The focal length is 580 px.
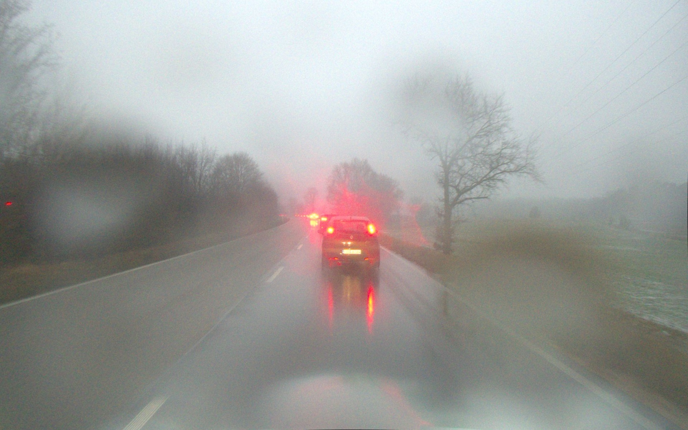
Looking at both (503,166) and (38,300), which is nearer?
(38,300)

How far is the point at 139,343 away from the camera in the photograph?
22.7 feet

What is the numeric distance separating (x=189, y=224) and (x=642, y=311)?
2838cm

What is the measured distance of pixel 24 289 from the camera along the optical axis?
1131 cm

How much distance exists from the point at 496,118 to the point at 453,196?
4.93m

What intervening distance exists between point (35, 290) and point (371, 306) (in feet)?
26.1

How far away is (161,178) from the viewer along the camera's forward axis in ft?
121

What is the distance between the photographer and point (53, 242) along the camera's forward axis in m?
21.0

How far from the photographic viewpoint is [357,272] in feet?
50.8

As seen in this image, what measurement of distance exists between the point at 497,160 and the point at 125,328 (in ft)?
89.9

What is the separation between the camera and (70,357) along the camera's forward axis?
19.9 ft

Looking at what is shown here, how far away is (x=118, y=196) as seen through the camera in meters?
29.1

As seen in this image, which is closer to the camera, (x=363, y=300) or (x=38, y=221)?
(x=363, y=300)

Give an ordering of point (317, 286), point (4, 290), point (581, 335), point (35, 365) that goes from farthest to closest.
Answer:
point (317, 286) → point (4, 290) → point (581, 335) → point (35, 365)

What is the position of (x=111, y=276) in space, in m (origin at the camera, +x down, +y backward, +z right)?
(1.51, -14.04, -5.78)

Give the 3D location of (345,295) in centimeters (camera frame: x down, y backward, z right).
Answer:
(214, -1545, -11)

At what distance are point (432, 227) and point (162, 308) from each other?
2461cm

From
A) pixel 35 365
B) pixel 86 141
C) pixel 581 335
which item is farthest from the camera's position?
pixel 86 141

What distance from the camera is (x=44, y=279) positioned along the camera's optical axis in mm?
12772

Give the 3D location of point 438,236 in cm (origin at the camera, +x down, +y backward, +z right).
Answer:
(134, -3288, 502)

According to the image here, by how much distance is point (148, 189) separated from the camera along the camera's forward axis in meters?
35.8

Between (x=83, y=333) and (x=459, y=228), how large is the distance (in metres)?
26.4

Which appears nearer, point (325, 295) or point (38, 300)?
point (38, 300)
